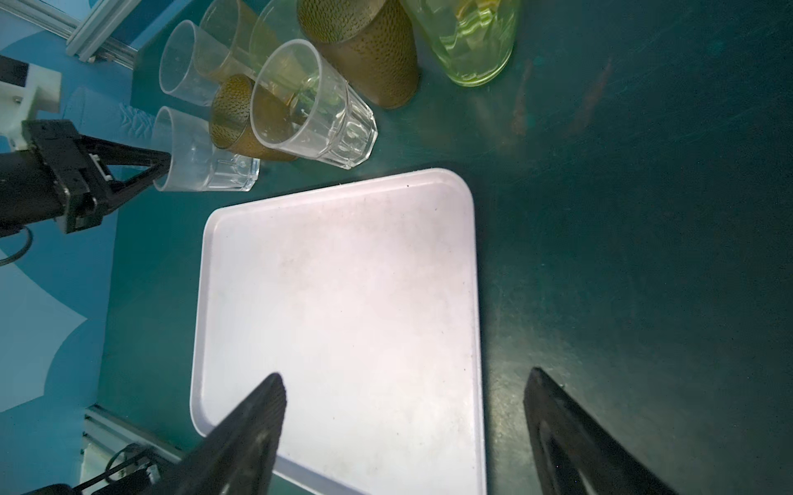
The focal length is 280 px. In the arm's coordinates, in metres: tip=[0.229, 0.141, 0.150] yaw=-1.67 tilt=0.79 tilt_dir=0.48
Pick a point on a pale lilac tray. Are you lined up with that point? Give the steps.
Pale lilac tray: at (343, 300)
Where the gripper would land, going straight down: (481, 325)
Error right in the picture ≈ -0.134 m
Error up in the picture ≈ 0.014 m
Picture right, in the arm's axes = (cos(yaw), sin(yaw)) = (cos(-1.67), sin(-1.67)) = (-0.099, -0.995)
Picture up, in the arm's axes = (-sin(yaw), cos(yaw)) = (0.995, -0.099)
Move = error right × picture right + error up × picture up = -0.134 × (-0.099, -0.995) + 0.014 × (0.995, -0.099) = (0.027, 0.132) m
Goal = tip + move = (0.229, 0.141) + (0.027, 0.132) = (0.256, 0.273) m
Length of the move = √(0.027² + 0.132²) = 0.135 m
Lined up (within 0.02 m)? 0.135 ≥ 0.02, so no
